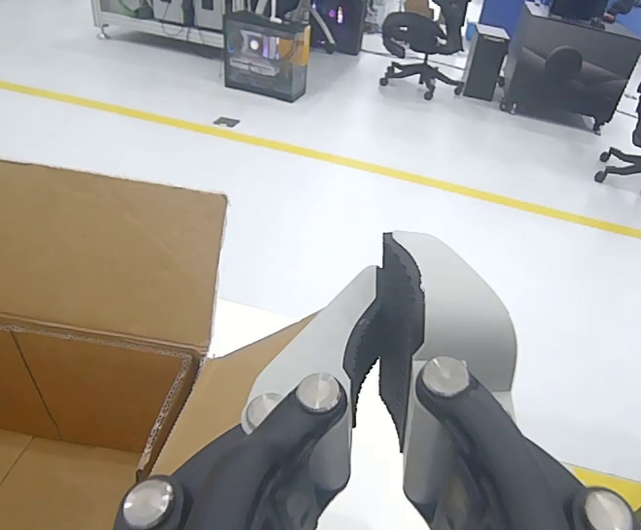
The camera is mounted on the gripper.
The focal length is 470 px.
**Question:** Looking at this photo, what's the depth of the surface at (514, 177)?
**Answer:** Around 2398 mm.

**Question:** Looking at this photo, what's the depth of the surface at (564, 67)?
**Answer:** Around 2798 mm.

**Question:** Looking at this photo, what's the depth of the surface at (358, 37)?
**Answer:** Around 3649 mm.

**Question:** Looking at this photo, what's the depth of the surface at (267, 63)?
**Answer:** Around 2865 mm.

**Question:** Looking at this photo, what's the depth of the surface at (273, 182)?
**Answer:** Around 2163 mm.

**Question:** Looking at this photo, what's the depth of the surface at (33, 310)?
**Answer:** Around 389 mm.

